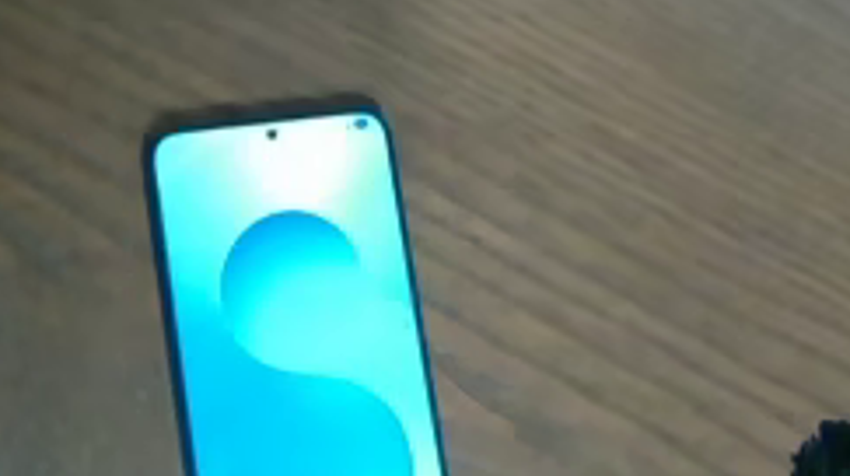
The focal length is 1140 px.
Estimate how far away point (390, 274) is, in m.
0.33
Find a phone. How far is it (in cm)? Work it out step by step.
Location: (278, 218)
Endpoints: (179, 418), (428, 377)
Size in the image = sqrt((428 - 179)**2 + (418 - 377)**2) = 252 px
Actual size ~ 7.3 cm
Depth = focal length * actual size / size in the image = 1140 * 7.3 / 252 = 33.0 cm
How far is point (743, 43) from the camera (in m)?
0.41
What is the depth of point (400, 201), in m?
0.34
